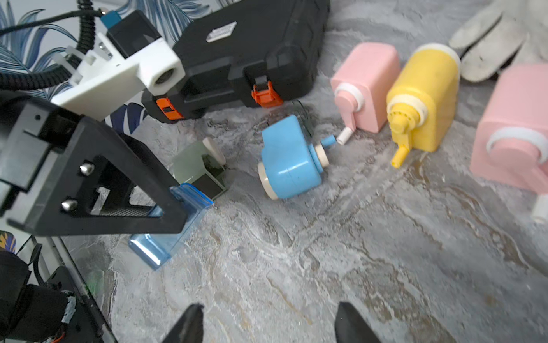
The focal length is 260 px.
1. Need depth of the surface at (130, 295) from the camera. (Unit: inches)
14
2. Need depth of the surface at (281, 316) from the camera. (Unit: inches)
10
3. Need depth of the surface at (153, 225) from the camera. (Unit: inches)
7
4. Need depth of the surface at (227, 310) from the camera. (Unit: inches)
12
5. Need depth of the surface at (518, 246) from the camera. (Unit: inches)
9
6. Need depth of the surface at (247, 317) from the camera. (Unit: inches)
11
